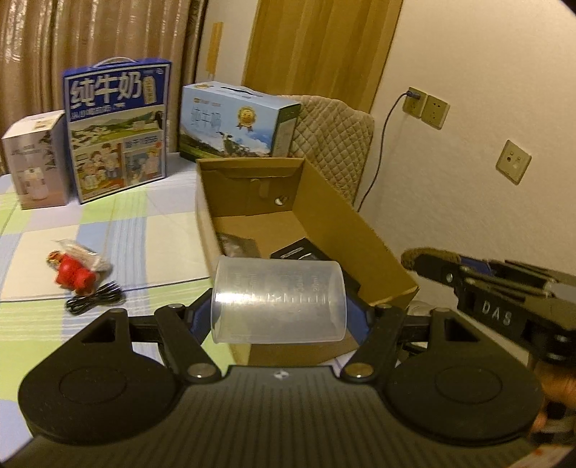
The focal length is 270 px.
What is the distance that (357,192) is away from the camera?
1.04 meters

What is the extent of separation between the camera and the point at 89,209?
1.508 feet

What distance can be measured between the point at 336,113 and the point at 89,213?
75.5 cm

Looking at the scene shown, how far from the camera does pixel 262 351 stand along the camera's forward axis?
22.7 cm

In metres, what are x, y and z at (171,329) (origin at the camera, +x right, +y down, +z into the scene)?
(-0.036, 0.033, 0.079)

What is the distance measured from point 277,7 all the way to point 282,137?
389 millimetres

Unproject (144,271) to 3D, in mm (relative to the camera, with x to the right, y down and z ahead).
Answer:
(-219, 70, 388)

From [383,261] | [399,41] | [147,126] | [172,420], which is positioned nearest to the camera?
[172,420]

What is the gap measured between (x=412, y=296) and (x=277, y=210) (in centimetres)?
34.9

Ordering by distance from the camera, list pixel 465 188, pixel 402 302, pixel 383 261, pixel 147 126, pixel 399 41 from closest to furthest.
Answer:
pixel 402 302 → pixel 383 261 → pixel 147 126 → pixel 465 188 → pixel 399 41

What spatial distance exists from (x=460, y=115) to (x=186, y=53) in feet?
4.27

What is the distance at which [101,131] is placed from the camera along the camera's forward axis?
16.35 inches

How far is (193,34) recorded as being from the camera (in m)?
1.08

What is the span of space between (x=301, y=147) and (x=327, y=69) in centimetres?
27.1

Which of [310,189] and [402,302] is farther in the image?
[310,189]

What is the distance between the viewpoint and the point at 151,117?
48.2 cm

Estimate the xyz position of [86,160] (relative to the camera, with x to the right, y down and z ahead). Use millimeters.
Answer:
(-388, -136, 422)

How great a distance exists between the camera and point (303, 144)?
80.9 cm

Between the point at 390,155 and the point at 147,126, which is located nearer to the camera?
the point at 147,126

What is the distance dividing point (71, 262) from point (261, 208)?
377mm

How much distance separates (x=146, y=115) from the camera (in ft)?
1.54

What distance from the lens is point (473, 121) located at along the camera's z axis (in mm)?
565

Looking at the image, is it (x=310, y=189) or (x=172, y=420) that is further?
(x=310, y=189)
